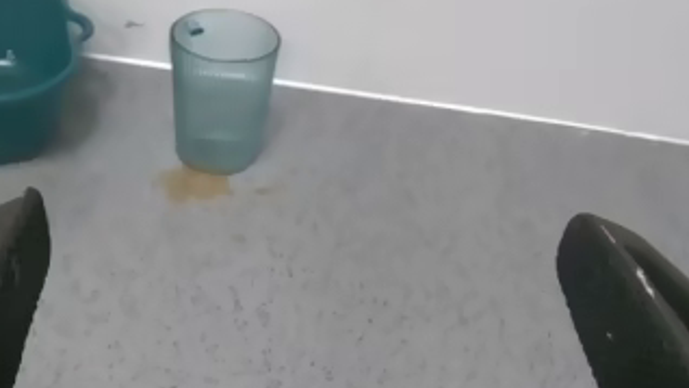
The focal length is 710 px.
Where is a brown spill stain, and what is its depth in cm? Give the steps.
Location: (187, 185)
Edge pixels: (164, 187), (226, 178)
Size in pixels = √((226 - 164)² + (187 - 178)²) = 63 px
Physical size ≈ 5.2 cm
Distance = focal length · physical size / size in pixels = 710 · 5.2 / 63 = 58.6 cm
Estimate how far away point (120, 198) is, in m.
0.551
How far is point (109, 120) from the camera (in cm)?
62.7
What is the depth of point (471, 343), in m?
0.473
